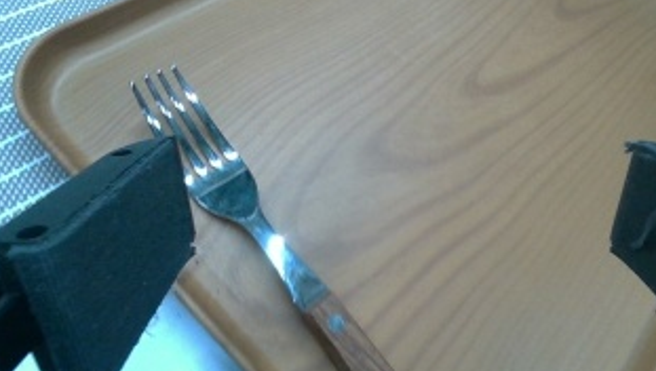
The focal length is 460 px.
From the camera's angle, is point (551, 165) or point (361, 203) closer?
point (361, 203)

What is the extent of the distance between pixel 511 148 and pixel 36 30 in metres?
0.215

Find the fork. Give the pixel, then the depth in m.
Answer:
(241,194), 0.180 m

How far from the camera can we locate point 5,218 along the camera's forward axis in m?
0.167

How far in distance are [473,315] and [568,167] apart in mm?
98

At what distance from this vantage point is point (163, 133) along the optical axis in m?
0.186

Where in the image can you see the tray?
(473, 106)

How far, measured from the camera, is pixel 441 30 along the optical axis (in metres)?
0.243

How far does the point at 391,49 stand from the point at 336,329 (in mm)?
140

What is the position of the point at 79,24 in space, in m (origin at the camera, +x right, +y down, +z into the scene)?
(-0.098, -0.064, 0.193)

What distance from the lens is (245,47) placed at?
0.213 metres

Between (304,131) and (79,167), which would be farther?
(304,131)

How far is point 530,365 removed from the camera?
0.576 feet

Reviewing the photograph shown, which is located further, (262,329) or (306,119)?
(306,119)

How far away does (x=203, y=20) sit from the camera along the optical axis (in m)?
0.215

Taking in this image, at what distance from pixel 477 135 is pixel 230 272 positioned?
0.131 meters

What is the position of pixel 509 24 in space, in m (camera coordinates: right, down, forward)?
(0.104, -0.093, 0.257)

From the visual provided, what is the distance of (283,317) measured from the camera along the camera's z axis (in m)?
0.167

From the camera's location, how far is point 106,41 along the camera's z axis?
0.200 metres
